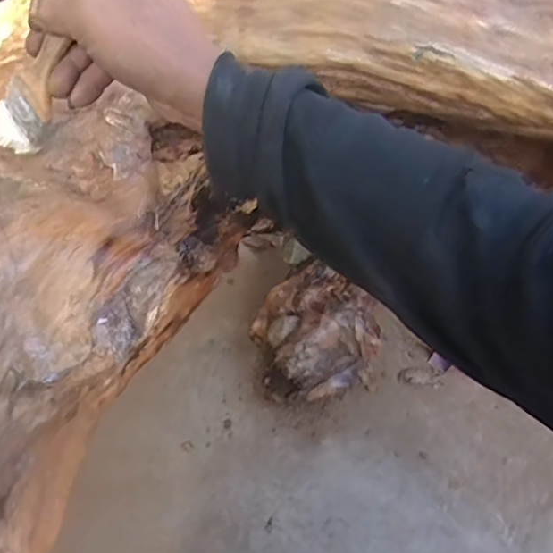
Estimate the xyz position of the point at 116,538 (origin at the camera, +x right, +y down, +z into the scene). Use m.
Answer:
(-0.209, 0.342, 0.727)

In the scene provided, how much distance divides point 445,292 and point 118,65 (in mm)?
226

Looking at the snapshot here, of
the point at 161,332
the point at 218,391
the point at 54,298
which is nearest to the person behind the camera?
the point at 54,298

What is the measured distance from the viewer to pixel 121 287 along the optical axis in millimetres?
399

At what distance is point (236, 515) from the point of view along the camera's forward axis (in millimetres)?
738

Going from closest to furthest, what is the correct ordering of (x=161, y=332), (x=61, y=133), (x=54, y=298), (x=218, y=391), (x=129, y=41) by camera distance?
(x=129, y=41)
(x=54, y=298)
(x=61, y=133)
(x=161, y=332)
(x=218, y=391)

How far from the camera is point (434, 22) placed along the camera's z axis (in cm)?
46.7

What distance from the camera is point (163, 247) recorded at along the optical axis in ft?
1.38

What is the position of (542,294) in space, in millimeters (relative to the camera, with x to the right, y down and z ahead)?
(136, 9, 281)

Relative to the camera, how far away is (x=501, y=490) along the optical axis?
83.9 centimetres

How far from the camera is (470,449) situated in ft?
2.89

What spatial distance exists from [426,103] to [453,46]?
0.175 feet

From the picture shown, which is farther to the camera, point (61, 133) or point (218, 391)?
point (218, 391)

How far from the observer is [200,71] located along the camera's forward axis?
0.31m

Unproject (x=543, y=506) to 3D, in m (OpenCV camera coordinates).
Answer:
(0.391, 0.335, 0.811)

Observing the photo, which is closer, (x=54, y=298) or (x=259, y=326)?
(x=54, y=298)

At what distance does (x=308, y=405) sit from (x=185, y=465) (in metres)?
0.21

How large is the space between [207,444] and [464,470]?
15.55 inches

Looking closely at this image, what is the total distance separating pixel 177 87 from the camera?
31.2 cm

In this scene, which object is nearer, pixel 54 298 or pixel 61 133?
pixel 54 298

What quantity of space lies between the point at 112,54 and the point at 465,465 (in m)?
0.79

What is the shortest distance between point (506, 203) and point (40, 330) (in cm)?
30.8

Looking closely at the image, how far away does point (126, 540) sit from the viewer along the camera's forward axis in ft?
2.38
